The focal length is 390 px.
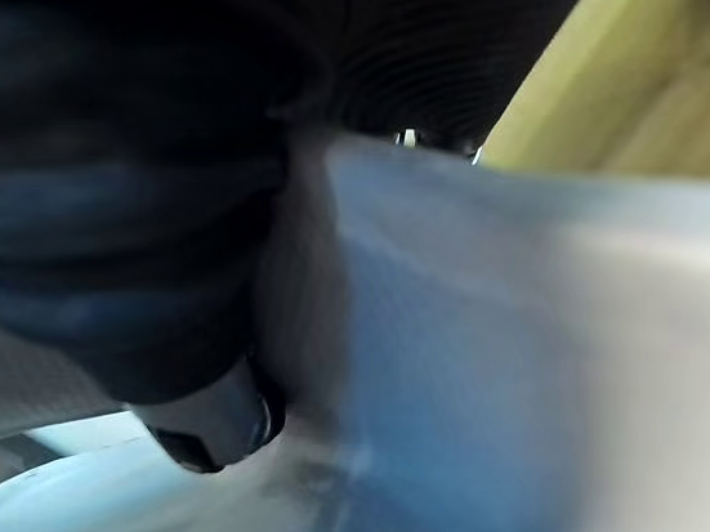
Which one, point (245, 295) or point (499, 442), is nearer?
point (245, 295)

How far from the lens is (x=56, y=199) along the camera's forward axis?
0.038 m

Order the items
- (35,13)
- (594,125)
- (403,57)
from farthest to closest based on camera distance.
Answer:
(594,125)
(403,57)
(35,13)

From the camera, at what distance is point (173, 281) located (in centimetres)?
5.0

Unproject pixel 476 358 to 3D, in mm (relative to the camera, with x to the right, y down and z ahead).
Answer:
(27, 21, 91)

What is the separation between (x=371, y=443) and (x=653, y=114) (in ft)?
0.503

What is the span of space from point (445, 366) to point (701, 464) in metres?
0.062

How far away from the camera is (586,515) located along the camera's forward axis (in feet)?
0.274

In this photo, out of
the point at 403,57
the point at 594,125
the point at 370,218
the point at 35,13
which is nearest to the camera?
the point at 35,13

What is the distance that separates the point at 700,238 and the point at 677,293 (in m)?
0.015

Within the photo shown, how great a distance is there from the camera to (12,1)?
0.029 metres

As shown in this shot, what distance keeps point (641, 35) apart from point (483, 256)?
11.9 centimetres

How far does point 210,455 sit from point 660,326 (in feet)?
0.354

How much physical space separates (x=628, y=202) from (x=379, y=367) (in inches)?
3.15

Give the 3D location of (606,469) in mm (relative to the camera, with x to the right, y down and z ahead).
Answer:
(55, 45, 88)

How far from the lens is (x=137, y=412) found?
2.31 inches

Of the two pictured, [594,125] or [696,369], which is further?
[594,125]

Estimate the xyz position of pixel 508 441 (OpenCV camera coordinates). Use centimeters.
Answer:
(3.3, 3.8, 8.7)

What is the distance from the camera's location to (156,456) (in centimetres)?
7.3

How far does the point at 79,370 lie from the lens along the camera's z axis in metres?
0.054

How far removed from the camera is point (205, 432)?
6.9cm

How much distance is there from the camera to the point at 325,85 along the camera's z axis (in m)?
0.059

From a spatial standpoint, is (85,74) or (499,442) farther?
(499,442)
